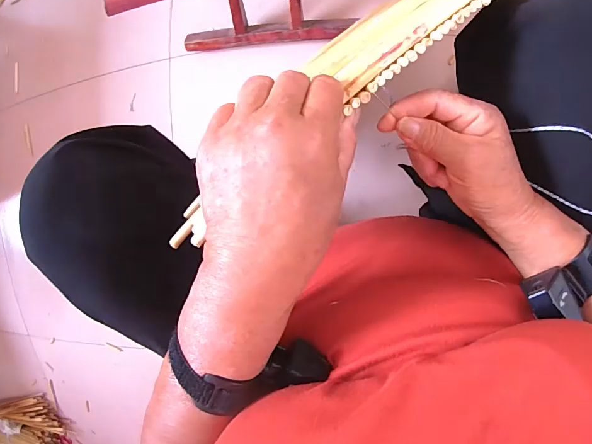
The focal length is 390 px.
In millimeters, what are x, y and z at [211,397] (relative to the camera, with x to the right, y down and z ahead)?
(-56, 107, 219)

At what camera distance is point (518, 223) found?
24.0 centimetres

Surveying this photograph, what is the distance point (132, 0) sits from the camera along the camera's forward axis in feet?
1.200

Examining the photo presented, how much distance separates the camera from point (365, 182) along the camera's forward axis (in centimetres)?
67.5

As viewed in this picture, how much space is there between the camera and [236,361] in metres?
0.211

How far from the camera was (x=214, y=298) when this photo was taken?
0.669 ft

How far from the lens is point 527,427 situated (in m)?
0.143

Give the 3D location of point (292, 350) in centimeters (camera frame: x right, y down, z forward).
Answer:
(-0.5, 8.7, 25.6)

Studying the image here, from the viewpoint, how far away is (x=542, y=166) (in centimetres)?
25.4

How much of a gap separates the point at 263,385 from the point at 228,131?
0.517ft

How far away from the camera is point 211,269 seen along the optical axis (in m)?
0.207

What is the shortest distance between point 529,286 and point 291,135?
0.618ft

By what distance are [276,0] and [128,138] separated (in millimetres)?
436

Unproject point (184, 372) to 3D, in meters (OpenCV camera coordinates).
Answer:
(-0.073, 0.092, 0.224)

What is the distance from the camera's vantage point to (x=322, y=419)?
18.8 cm
